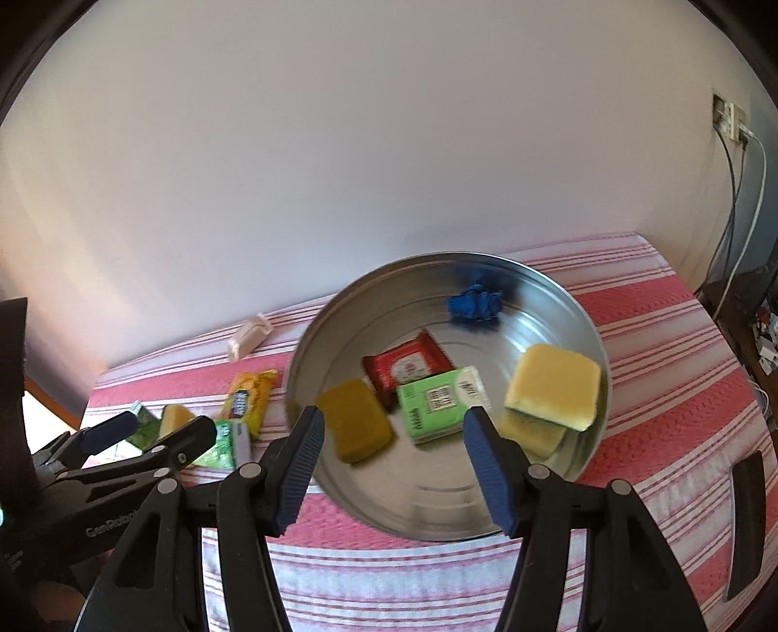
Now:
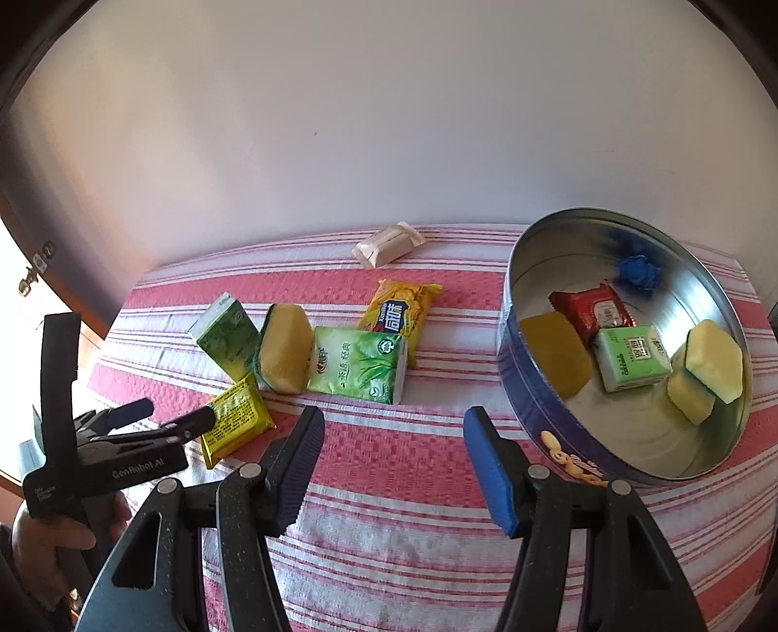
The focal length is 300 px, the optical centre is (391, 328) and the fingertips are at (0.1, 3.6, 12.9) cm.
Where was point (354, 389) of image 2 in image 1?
[214, 461]
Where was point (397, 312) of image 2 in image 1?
[243, 399]
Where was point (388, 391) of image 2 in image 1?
[232, 461]
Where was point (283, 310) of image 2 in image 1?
[168, 410]
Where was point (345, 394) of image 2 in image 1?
[211, 465]
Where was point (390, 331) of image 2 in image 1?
[237, 416]
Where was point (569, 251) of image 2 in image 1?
[398, 304]
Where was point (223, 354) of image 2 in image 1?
[143, 444]
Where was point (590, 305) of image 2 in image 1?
[389, 364]
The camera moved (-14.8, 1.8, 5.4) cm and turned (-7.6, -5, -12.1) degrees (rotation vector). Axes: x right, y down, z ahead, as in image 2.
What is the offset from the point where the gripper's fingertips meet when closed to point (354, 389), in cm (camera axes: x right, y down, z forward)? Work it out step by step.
In image 1: (214, 461)
Lens distortion: too large to triangulate
Depth by eye ~ 21.4 cm
Right of the camera = (x - centre x) * depth / focal length = (354 - 391) * 21.4 / 300 = -2.6 cm
Down from the camera = (y - centre y) * depth / focal length = (389 - 328) * 21.4 / 300 = 4.4 cm
Offset = (right, down, depth) - fingertips = (-2.6, 4.4, 21.4) - (0.1, 3.6, 12.9) = (-2.7, 0.8, 8.5) cm
Between the fingers? no
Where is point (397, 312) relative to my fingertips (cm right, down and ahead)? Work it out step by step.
In image 1: (243, 399)
Lens distortion: too large to triangulate
Depth by eye ~ 25.3 cm
Right of the camera = (x - centre x) * depth / focal length = (397 - 391) * 25.3 / 300 = 0.5 cm
Down from the camera = (y - centre y) * depth / focal length = (312 - 328) * 25.3 / 300 = -1.3 cm
Offset = (right, down, depth) - fingertips = (0.5, -1.3, 25.3) - (0.1, 3.6, 12.9) = (0.4, -4.9, 12.4) cm
Between the fingers? no
